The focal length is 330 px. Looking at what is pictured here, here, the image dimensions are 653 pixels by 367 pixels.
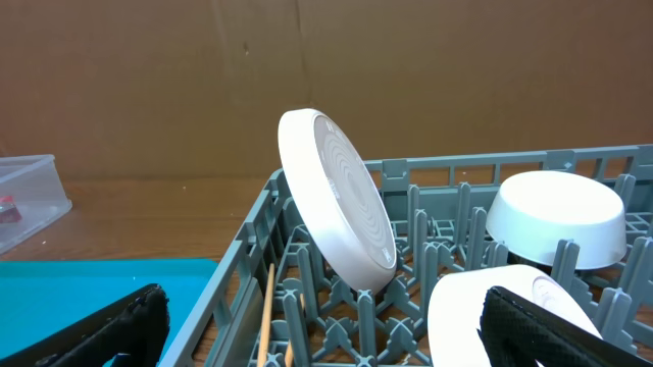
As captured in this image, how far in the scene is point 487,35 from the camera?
1.663 feet

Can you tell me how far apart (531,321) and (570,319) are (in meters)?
0.141

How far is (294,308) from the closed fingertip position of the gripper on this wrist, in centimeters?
15.0

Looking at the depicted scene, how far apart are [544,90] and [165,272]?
0.619 meters

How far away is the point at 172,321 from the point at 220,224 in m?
0.193

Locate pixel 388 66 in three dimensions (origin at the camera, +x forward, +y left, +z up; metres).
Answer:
(0.549, -0.107, 0.192)

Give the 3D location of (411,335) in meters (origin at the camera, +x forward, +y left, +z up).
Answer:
(0.265, -0.071, -0.124)

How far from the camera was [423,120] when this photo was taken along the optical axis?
0.576 meters

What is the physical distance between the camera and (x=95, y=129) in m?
0.703

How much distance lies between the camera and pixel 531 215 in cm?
29.4

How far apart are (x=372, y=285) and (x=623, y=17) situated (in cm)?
54.9

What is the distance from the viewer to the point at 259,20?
553 millimetres

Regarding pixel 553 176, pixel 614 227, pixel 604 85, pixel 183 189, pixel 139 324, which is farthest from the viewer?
pixel 183 189

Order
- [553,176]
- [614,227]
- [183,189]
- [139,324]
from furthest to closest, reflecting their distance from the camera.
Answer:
[183,189]
[553,176]
[614,227]
[139,324]

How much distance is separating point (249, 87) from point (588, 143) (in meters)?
0.590

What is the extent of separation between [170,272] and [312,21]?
1.421 ft

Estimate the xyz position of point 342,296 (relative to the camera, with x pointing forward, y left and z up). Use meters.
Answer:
(0.331, -0.019, -0.114)

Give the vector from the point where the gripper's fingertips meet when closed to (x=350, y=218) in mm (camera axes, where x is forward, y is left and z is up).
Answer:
(153, -20, 8)

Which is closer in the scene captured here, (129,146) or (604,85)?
(604,85)

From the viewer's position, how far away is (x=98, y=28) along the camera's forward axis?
0.605 m

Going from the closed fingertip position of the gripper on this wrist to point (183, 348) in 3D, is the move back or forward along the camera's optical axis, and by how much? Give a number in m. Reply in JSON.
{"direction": "forward", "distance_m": 0.095}

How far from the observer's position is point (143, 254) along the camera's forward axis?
0.464 meters

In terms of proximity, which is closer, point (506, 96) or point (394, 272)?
point (394, 272)

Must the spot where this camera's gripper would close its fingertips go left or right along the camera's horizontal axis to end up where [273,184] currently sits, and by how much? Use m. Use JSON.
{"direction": "left", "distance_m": 0.060}

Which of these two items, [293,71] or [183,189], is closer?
[293,71]

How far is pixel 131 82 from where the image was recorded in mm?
640

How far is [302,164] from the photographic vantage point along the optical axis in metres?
0.235
